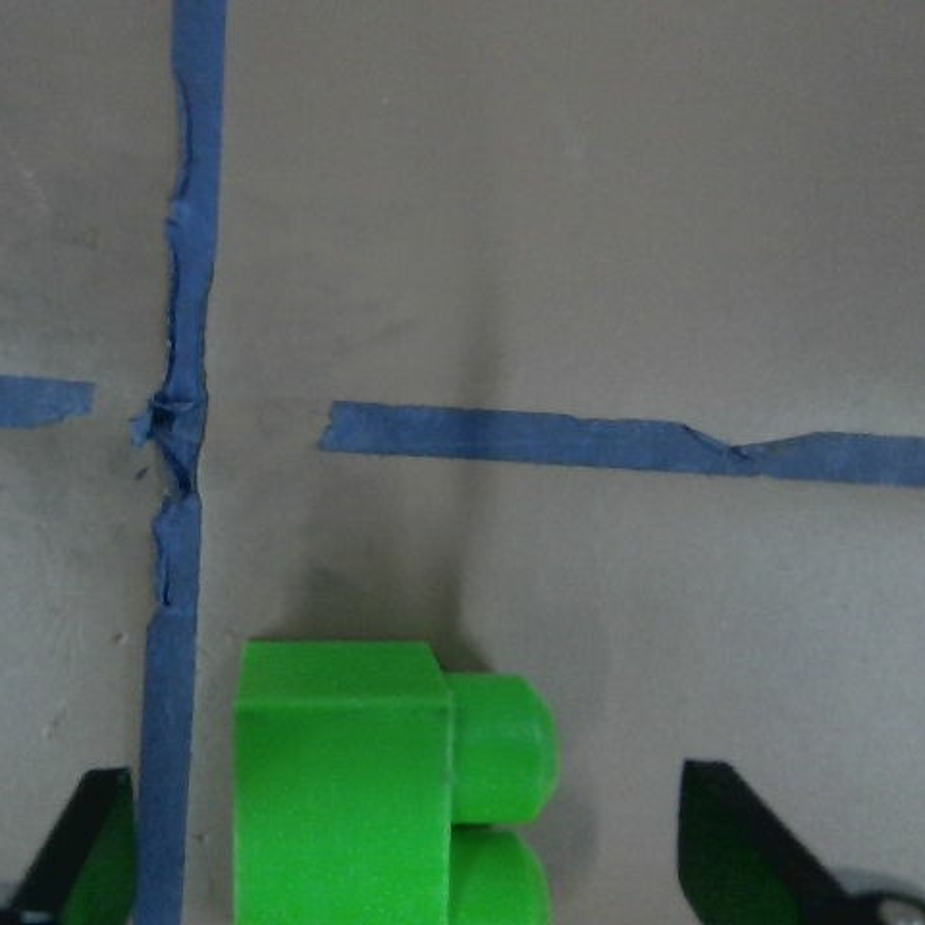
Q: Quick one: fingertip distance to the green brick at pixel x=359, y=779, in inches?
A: approx 0.5 in
